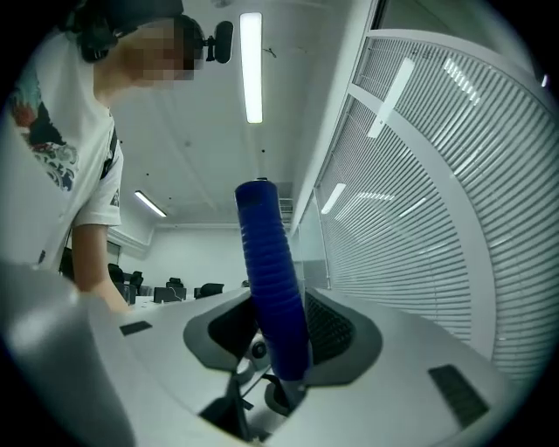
farther from camera (pixel (224, 210) vs pixel (338, 242)):
pixel (224, 210)
greater camera distance (pixel (218, 112), pixel (217, 213)):
pixel (217, 213)
pixel (334, 286) distance to camera:
1.2 m
pixel (209, 143) distance from viewpoint:
2.4 m
